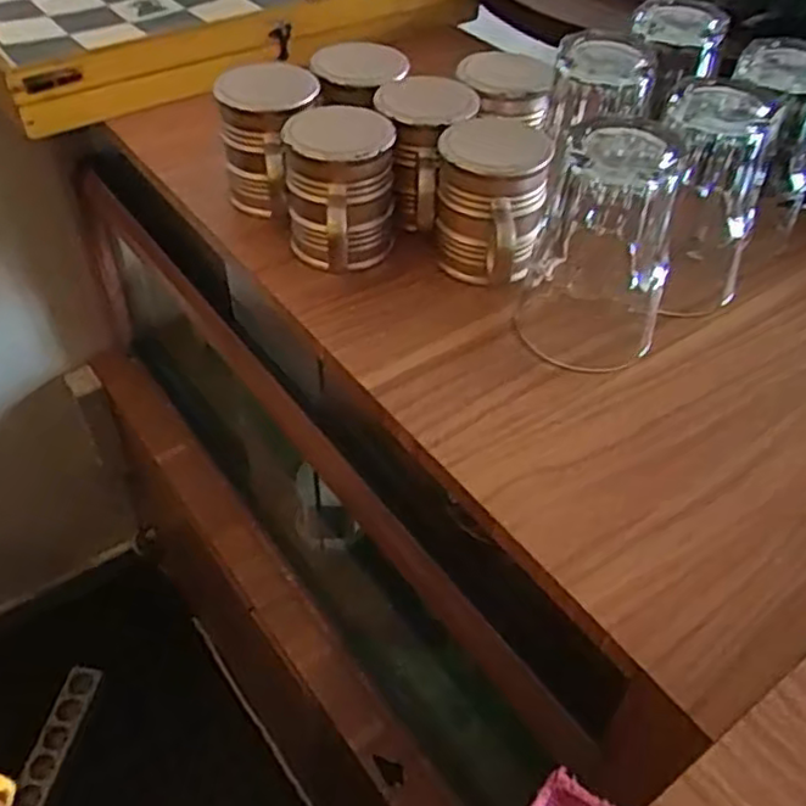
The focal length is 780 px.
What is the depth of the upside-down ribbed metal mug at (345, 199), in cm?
53.5
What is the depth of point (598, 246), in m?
0.426
